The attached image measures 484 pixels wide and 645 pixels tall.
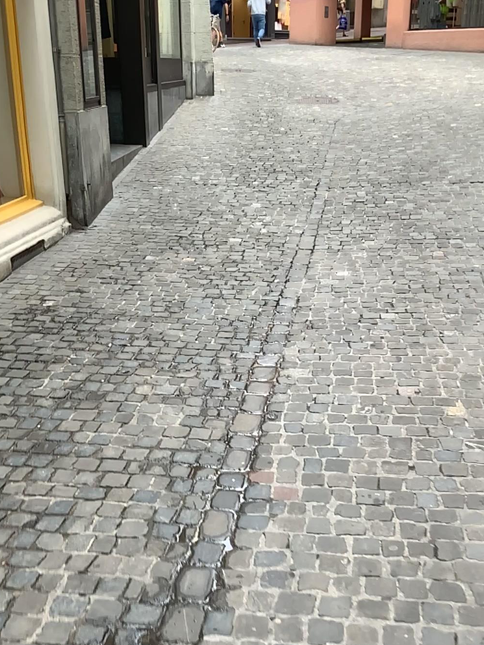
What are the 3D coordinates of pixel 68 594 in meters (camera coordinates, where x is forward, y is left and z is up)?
(2.30, 0.53, -0.83)

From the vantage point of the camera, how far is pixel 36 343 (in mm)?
4218

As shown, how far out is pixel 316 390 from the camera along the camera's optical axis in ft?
12.1

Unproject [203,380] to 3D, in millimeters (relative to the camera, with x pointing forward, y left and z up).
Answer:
(3824, 190, -286)

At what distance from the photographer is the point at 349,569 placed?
240 centimetres

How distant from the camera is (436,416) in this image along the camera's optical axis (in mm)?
3409

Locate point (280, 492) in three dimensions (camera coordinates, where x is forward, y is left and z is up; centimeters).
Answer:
(284, -14, -63)

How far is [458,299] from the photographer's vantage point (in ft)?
15.9

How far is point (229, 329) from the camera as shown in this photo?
4.47m

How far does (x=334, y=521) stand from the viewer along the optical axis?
8.70ft

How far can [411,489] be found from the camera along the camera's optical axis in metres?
2.84

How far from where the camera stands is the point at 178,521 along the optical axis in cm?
267

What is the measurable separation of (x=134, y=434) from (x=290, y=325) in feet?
4.96
